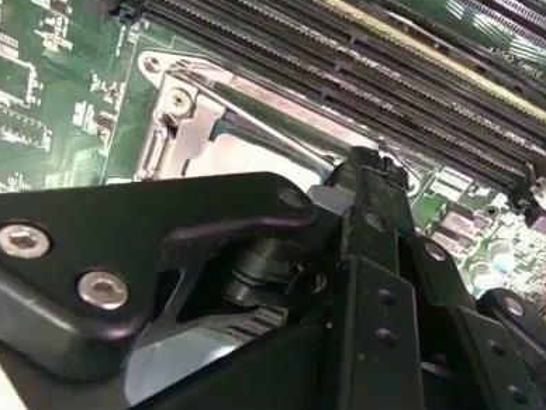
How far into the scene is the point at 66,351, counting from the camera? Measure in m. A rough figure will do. Approximately 0.07 m.
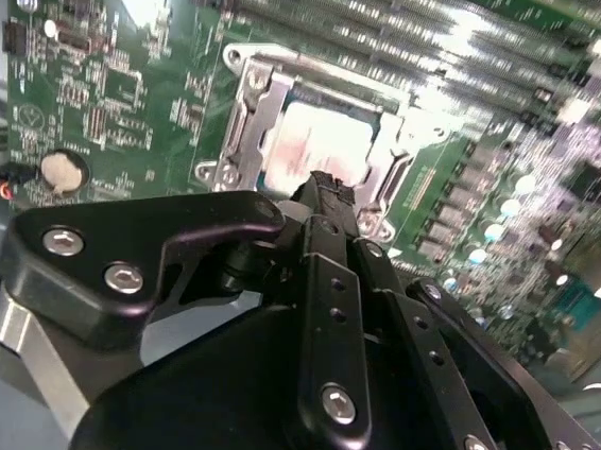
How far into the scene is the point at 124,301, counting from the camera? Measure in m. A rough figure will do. Approximately 0.07 m.
